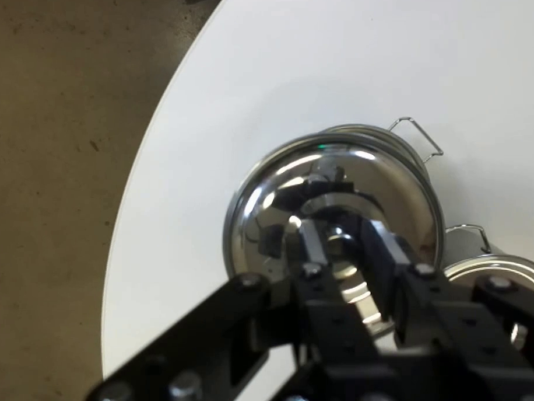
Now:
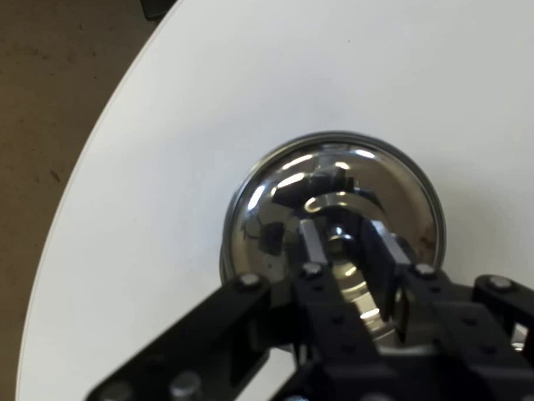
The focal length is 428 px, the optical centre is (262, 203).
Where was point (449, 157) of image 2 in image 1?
[457, 116]
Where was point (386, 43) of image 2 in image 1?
[406, 20]
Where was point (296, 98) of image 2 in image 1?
[329, 69]
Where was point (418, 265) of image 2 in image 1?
on the gripper
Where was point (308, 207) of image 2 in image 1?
moved
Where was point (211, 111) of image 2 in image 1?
[259, 80]
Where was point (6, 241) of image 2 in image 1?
[51, 206]
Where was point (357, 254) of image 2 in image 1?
moved
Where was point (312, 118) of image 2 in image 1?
[343, 85]
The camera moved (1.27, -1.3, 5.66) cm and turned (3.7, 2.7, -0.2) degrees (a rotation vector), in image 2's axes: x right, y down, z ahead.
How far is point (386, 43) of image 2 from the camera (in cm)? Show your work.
Same point in image 1: (406, 20)
Lens distortion: small
Without the rotation = (406, 20) rotated by (-3.7, -2.7, 0.2) degrees = (381, 55)
Shift in y = 55 − 43 = 12 px
Pixels from centre = 55 − 203 = -148 px
Depth = (focal length × move down − pixels from centre × move ahead) / shift = (428 × (-1.3) − (-148) × 5.66) / 12 = (-556.4 − (-837.68)) / 12 = 281.28 / 12 = 23.4 cm
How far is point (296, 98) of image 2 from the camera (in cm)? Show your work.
Same point in image 1: (329, 69)
Lens distortion: small
Without the rotation = (329, 69) rotated by (-3.7, -2.7, 0.2) degrees = (308, 100)
Shift in x = 308 − 296 = 12 px
Pixels from centre = 308 − 262 = 46 px
Depth = (focal length × move right − pixels from centre × move ahead) / shift = (428 × 1.27 − 46 × 5.66) / 12 = (543.56 − 260.36) / 12 = 283.2 / 12 = 23.6 cm
